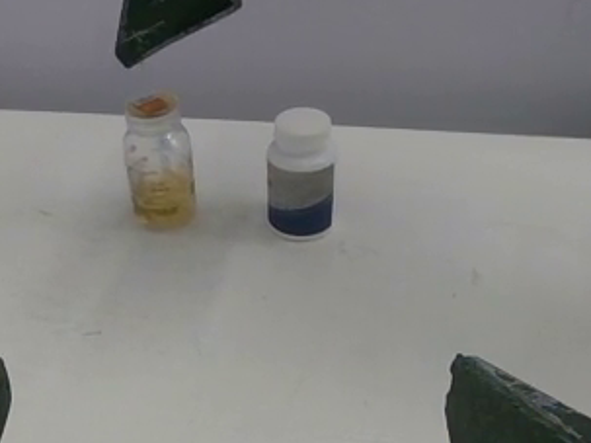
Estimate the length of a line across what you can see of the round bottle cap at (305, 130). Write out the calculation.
Real span: about 3.7 cm
Edges: (275, 130), (330, 130)
Span in the image = 330 - 275 = 55 px
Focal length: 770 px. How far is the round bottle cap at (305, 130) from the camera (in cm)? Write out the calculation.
Distance = focal length * real span / span in the image = 770 * 3.7 / 55 = 51.8 cm
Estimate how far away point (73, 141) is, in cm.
69.8
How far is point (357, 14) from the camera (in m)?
0.678
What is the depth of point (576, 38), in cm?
65.4
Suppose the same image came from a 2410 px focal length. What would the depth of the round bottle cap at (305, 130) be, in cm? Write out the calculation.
Distance = focal length * real span / span in the image = 2410 * 3.7 / 55 = 162.1 cm
